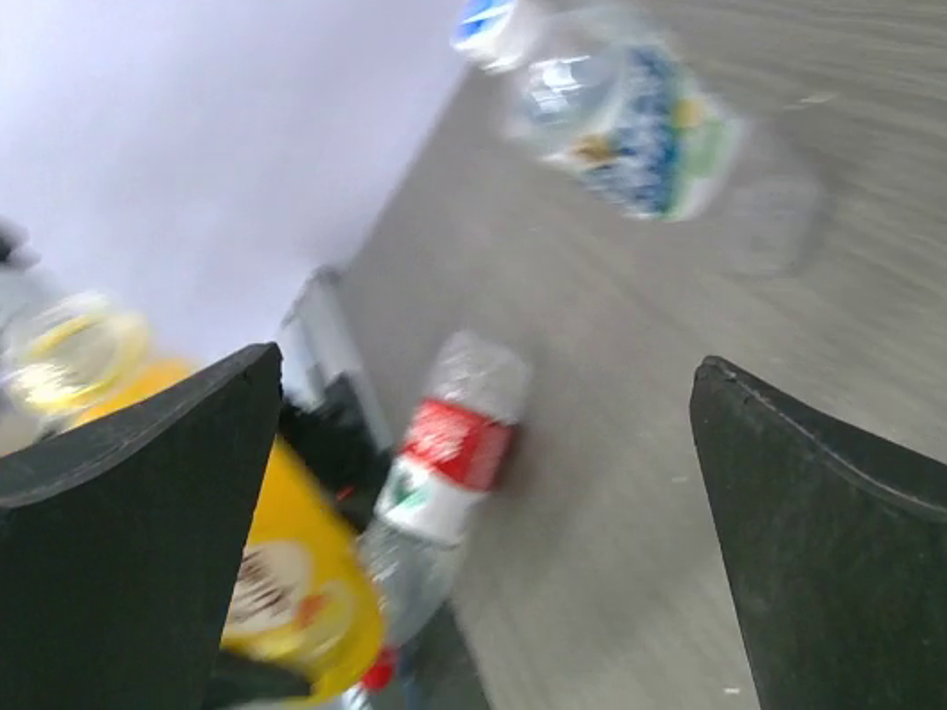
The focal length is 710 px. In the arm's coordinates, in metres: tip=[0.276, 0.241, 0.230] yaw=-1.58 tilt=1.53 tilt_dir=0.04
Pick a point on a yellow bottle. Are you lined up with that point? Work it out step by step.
Yellow bottle: pixel (83, 360)
Going straight down, the gripper lands at: (911, 552)
Offset right in the image ≈ -0.085 m
Offset up in the image ≈ 0.012 m
Image right, in the arm's axes = (cos(yaw), sin(yaw)) = (cos(-1.58), sin(-1.58)) = (-0.009, -1.000)
Image up, in the arm's axes = (-sin(yaw), cos(yaw)) = (1.000, -0.009)
Move = offset right * image right + offset up * image up = -0.085 * (-0.009, -1.000) + 0.012 * (1.000, -0.009) = (0.013, 0.085) m
New position = tip + move = (0.276, 0.241) + (0.013, 0.085) = (0.289, 0.326) m
Distance to move = sqrt(0.013^2 + 0.085^2) = 0.086 m
Lined up (within 0.02 m)? 0.086 >= 0.02, so no
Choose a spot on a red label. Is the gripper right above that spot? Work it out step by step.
Red label: pixel (459, 441)
Going straight down, the gripper lands at: (911, 552)
Offset right in the image ≈ -0.218 m
Offset up in the image ≈ 0.101 m
Image right, in the arm's axes = (cos(yaw), sin(yaw)) = (cos(-1.58), sin(-1.58)) = (-0.009, -1.000)
Image up, in the arm's axes = (-sin(yaw), cos(yaw)) = (1.000, -0.009)
Move = offset right * image right + offset up * image up = -0.218 * (-0.009, -1.000) + 0.101 * (1.000, -0.009) = (0.103, 0.217) m
New position = tip + move = (0.276, 0.241) + (0.103, 0.217) = (0.379, 0.458) m
Distance to move = sqrt(0.103^2 + 0.217^2) = 0.240 m
Lined up (within 0.02 m)? 0.240 >= 0.02, so no
